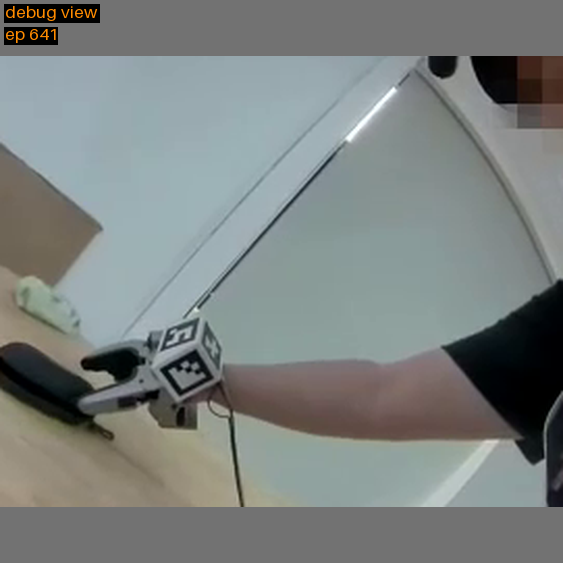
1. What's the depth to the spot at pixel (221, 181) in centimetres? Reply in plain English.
The spot at pixel (221, 181) appears at a camera distance of 93.1 cm.
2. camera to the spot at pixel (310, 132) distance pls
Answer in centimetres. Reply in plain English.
The z-distance from the camera to the spot at pixel (310, 132) is 102.8 cm.
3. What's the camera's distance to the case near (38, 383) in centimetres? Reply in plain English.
From the viewpoint of this photo, the case near (38, 383) is 28.7 cm away.
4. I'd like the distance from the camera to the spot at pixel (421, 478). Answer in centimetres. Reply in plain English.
Along the camera's viewing axis, the spot at pixel (421, 478) is 135.0 cm out.
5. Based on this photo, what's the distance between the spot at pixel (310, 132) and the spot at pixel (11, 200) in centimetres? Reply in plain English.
As the crow flies, the spot at pixel (310, 132) to the spot at pixel (11, 200) is 93.7 cm.
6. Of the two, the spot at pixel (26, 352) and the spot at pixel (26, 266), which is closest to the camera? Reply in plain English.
For the spot at pixel (26, 352) versus the spot at pixel (26, 266), closer to the camera is the spot at pixel (26, 352).
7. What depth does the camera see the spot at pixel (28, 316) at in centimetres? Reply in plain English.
The spot at pixel (28, 316) lies at roughly 50.4 cm from the camera.
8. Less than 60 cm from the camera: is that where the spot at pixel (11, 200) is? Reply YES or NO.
NO
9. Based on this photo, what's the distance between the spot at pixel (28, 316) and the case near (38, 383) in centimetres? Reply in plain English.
The spot at pixel (28, 316) and the case near (38, 383) are 31.7 cm apart.
